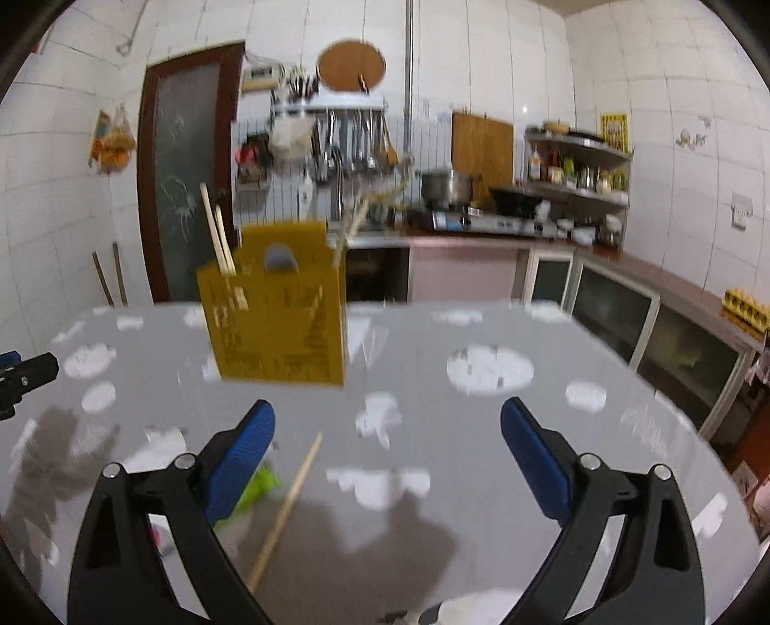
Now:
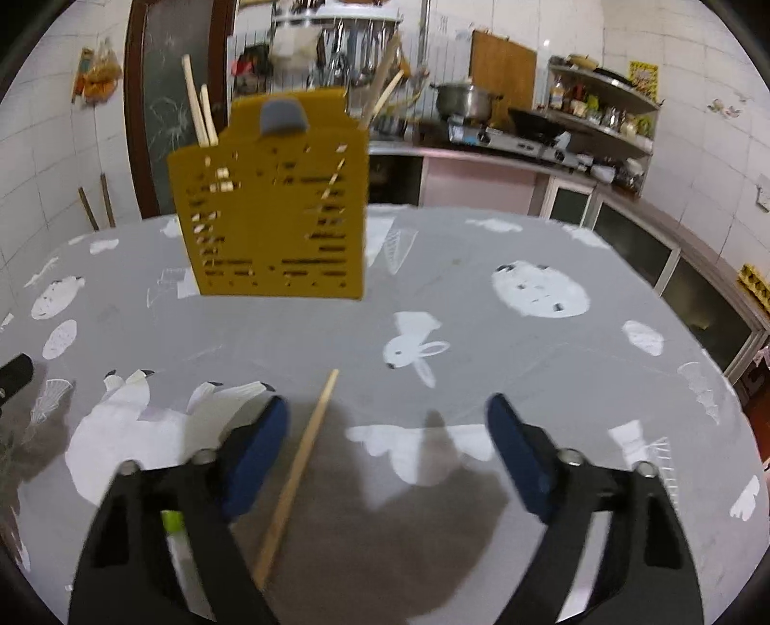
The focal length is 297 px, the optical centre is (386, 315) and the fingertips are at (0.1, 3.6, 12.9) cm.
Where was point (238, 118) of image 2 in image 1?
[246, 242]
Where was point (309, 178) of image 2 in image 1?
[300, 303]
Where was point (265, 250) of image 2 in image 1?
[271, 349]
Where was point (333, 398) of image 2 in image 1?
[317, 456]
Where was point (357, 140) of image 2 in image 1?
[332, 277]
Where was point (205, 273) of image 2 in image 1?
[226, 363]
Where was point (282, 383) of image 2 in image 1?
[282, 445]
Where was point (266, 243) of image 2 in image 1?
[272, 343]
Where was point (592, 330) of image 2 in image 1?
[533, 397]
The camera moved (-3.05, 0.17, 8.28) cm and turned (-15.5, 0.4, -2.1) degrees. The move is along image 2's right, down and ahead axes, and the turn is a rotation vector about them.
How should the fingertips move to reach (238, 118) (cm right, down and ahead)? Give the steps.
Match in image 1: (246, 242)
Lens distortion: too large to triangulate
Estimated depth ≈ 19.5 cm
Right of the camera ≈ -13.1 cm
Down from the camera ≈ -17.5 cm
From the fingertips = (right, down, depth) - fingertips = (-13.1, -17.5, 19.5) - (0.1, 3.6, 12.9) = (-13.2, -21.1, 6.6) cm
If I closed now, would that point be between the fingertips? no
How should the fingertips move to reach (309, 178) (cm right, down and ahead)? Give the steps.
Match in image 1: (300, 303)
Lens distortion: too large to triangulate
Estimated depth ≈ 17.4 cm
Right of the camera ≈ -5.0 cm
Down from the camera ≈ -8.9 cm
From the fingertips = (right, down, depth) - fingertips = (-5.0, -8.9, 17.4) - (0.1, 3.6, 12.9) = (-5.1, -12.5, 4.5) cm
If I closed now, would that point be between the fingertips? no
